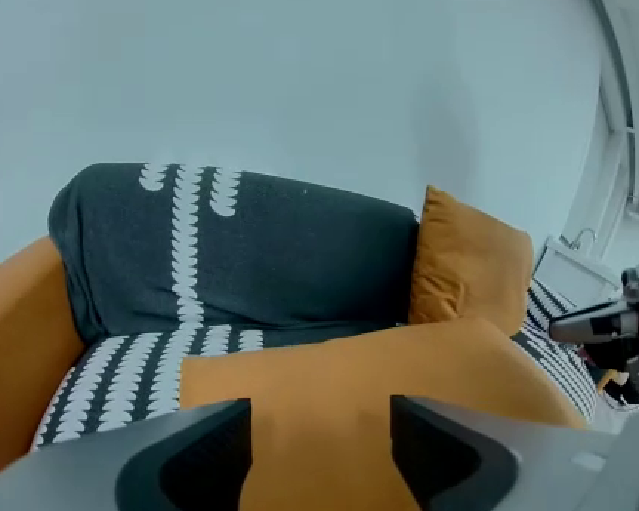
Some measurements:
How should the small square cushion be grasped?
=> Gently pinch an edge or corner.
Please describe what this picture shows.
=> A gripper faces a sofa with orange upholstery, a dark and white patterned cover and an orange cushion, set against a pale wall, with part of another robotic device visible at the right.
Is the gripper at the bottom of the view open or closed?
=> It is open.
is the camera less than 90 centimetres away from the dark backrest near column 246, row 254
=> yes
